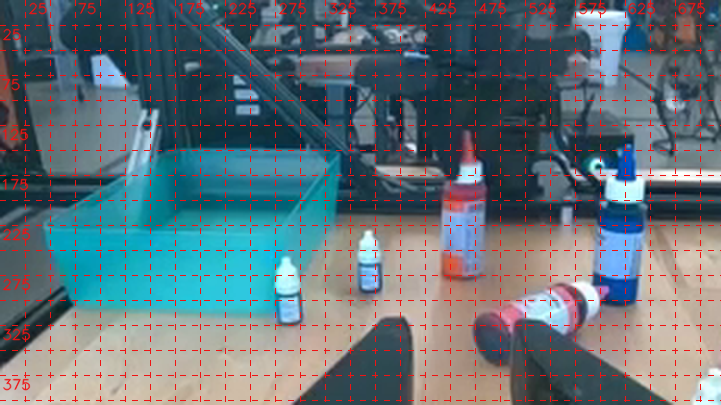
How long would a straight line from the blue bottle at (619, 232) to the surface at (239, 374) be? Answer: Around 0.284 m.
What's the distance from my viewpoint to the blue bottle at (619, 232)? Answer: Around 0.531 m.
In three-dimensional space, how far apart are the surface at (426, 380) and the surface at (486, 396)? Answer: Around 0.040 m.
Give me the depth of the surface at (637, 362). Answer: Around 0.472 m.
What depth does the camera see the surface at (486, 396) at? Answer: Around 0.443 m.
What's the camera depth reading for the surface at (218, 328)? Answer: Around 0.540 m.
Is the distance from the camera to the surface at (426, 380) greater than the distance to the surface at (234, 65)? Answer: No.
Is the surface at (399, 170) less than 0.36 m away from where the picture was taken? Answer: No.
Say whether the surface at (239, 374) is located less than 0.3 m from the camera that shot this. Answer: No.
